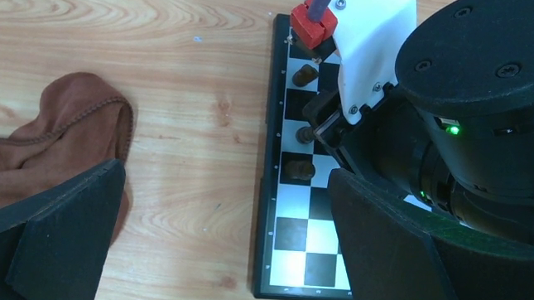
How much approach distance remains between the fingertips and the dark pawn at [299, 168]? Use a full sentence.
To be level with the dark pawn at [299, 168], the gripper must still advance 10.6 centimetres.
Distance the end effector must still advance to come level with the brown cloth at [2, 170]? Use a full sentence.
Projected onto the approach axis, the distance from the fingertips to the brown cloth comes to 9.5 centimetres.
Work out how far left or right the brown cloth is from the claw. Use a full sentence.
The horizontal offset in the image from the tool tip to the brown cloth is 20.9 centimetres left.
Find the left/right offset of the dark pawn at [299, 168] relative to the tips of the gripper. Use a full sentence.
The side offset from the fingertips to the dark pawn at [299, 168] works out to 6.7 centimetres right.
